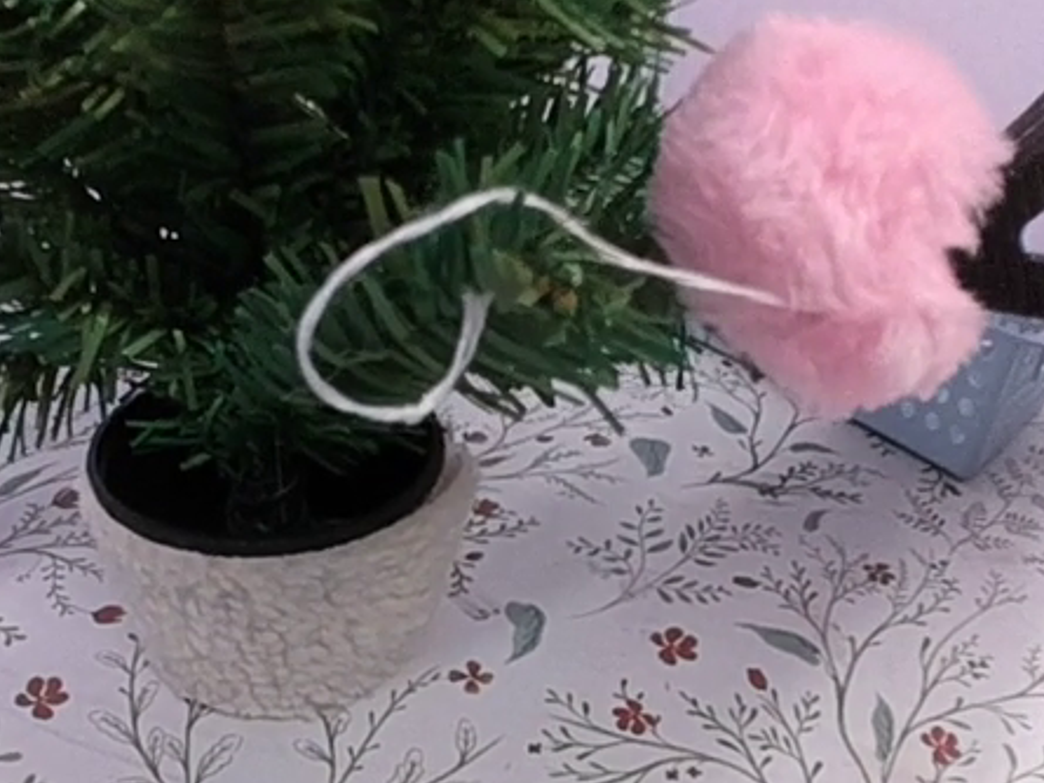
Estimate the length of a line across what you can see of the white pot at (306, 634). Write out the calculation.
Real span ~ 8.4 cm
Opposite edges: (134, 615), (450, 568)
Span in the image = sqrt((450 - 134)**2 + (615 - 568)**2) = 319 px
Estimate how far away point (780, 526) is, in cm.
31.1
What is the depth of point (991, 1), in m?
0.508
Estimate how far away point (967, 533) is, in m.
0.315
